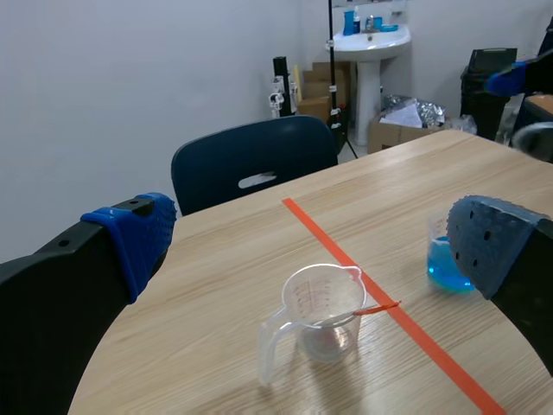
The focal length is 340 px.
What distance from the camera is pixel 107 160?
116.0cm

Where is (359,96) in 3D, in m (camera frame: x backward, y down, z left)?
(-2.654, -0.920, -0.629)

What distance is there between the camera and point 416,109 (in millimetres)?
2462

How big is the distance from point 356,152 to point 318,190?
210.2 centimetres

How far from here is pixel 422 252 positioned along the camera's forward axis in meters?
0.54

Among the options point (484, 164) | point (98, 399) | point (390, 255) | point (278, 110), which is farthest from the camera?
point (278, 110)

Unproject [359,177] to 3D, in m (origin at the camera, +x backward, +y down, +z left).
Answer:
(-0.756, -0.080, -0.178)

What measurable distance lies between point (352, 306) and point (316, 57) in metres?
2.67

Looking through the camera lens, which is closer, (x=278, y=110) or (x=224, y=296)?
(x=224, y=296)

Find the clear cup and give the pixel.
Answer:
[321,311]

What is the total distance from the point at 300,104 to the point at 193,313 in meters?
2.31

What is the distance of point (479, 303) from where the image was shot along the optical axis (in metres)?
0.45

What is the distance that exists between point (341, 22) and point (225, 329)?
2772 millimetres

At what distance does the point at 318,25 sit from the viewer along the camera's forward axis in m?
2.55

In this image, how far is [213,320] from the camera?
47.3cm

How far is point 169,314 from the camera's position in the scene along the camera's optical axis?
19.25 inches

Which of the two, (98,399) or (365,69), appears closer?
(98,399)

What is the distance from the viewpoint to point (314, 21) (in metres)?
2.54
